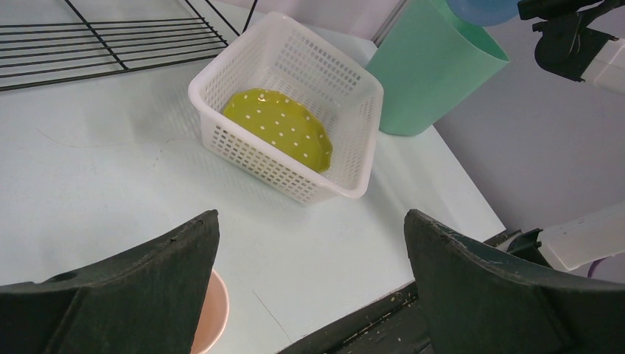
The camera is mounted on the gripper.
- Which is more close to camera, pixel (382, 17) or pixel (583, 108)?
- Pixel (583, 108)
- Identify the one closer to the camera: pixel (458, 278) or pixel (248, 217).
- Pixel (458, 278)
- Roughly how far is pixel (382, 17) from pixel (458, 278) in the actual scene? [cm]
- 107.1 centimetres
- how far away is pixel (24, 181) from the camera in this shot
[cm]
- 32.8 centimetres
- Does pixel (402, 21) lie beyond 100 centimetres of the camera? True or false?
- False
